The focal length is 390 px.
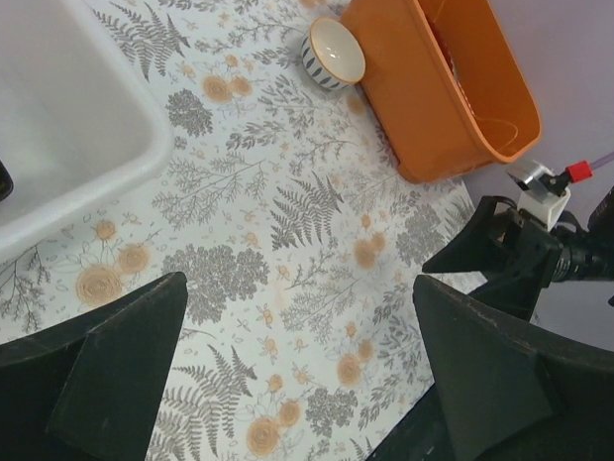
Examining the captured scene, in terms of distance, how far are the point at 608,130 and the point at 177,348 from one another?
30.39 inches

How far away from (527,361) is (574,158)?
805 millimetres

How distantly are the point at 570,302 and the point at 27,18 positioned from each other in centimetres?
98.5

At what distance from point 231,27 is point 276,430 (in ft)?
1.75

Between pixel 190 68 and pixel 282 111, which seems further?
pixel 282 111

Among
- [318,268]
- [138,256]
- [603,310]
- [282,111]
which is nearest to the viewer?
[138,256]

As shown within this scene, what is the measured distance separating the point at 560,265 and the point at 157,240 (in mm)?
432

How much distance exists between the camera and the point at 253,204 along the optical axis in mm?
496

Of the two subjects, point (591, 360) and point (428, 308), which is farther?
point (428, 308)

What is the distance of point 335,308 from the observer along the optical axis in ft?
1.75

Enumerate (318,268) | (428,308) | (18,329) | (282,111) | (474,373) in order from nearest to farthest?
(474,373), (428,308), (18,329), (318,268), (282,111)

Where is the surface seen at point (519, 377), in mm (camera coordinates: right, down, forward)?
(43, 30, 78)

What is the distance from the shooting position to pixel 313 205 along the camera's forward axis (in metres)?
0.56

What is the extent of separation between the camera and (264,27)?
592mm

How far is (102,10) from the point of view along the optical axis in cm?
44.1

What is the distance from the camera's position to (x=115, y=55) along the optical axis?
0.989 ft

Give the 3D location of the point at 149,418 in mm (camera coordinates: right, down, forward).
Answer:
(-47, 56, 114)

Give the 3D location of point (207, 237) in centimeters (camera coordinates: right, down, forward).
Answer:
(-11.5, 0.8, 44.7)

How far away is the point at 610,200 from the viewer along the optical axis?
0.40 m

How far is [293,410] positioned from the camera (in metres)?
0.46

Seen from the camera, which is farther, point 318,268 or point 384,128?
point 384,128

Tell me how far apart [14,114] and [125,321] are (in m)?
0.36

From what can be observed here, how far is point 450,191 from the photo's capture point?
0.79 meters
